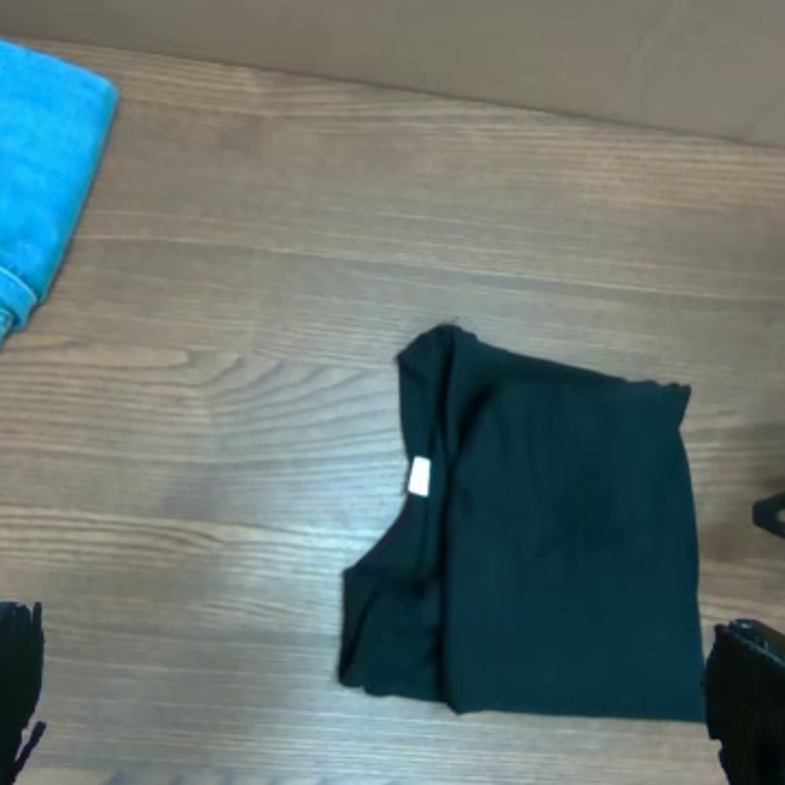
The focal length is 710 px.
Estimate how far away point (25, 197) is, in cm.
49.2
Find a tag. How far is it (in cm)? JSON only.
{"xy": [417, 487], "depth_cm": 51.2}
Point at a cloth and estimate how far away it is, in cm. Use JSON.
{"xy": [520, 592], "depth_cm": 48.8}
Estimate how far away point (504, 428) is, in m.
0.503
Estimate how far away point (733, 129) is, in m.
0.636
